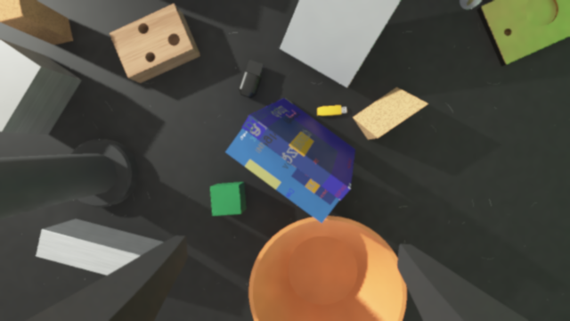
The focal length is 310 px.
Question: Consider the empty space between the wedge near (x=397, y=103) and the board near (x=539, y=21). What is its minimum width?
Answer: about 124mm

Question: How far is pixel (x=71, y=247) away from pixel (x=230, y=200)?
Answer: about 195mm

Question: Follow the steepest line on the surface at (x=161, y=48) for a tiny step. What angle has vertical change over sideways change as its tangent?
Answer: about 0 degrees

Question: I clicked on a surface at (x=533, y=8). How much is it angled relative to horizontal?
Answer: about 0 degrees

